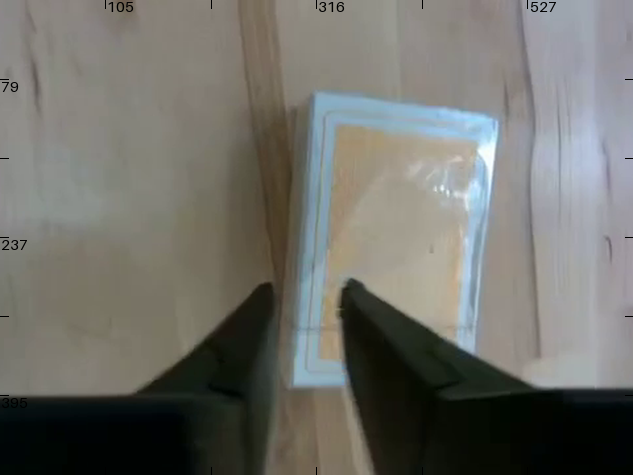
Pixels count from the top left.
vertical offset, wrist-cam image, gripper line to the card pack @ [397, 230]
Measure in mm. Around 7 mm up, I think.
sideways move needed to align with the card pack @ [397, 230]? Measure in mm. 29 mm to the right, more or less.
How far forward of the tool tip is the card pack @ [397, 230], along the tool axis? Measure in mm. 38 mm ahead.
